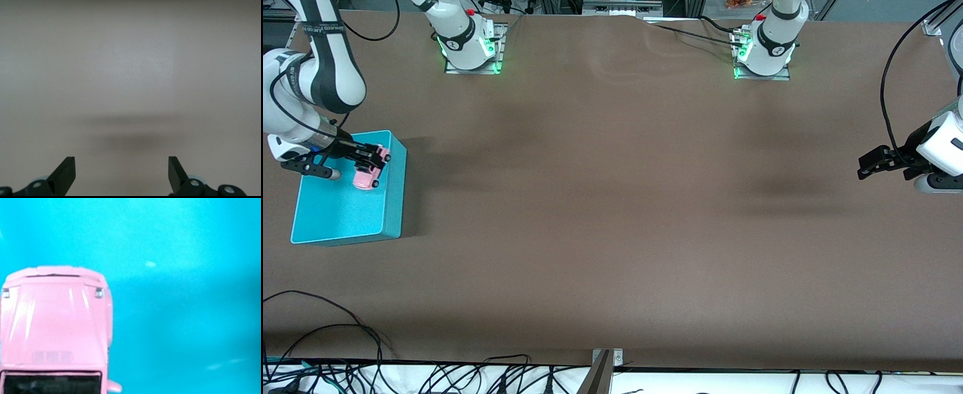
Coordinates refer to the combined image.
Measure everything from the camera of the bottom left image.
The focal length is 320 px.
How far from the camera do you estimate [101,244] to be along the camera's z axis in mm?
275

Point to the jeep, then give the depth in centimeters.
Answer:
[52, 333], 13.8 centimeters

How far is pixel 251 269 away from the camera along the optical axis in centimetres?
30.2

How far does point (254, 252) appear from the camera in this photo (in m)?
0.300

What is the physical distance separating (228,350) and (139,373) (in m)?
0.085

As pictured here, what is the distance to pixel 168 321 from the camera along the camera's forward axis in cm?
29.5

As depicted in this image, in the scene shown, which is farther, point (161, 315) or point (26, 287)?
point (161, 315)

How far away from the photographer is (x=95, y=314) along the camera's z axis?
0.145 meters

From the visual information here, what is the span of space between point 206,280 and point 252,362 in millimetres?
90

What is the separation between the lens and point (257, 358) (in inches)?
12.43

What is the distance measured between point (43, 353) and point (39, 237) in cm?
15.5

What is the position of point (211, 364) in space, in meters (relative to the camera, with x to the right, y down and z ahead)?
(0.073, 0.064, 0.309)

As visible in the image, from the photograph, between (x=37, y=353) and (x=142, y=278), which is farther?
(x=142, y=278)

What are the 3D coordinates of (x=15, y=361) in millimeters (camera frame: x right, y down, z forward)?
(-50, 28, 132)

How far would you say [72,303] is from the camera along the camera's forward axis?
14.4 centimetres

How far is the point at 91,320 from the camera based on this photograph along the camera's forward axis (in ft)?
0.472

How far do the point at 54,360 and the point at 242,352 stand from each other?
0.225m

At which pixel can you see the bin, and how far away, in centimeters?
(201, 271), 29.4 centimeters

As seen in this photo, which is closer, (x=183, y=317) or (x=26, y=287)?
(x=26, y=287)
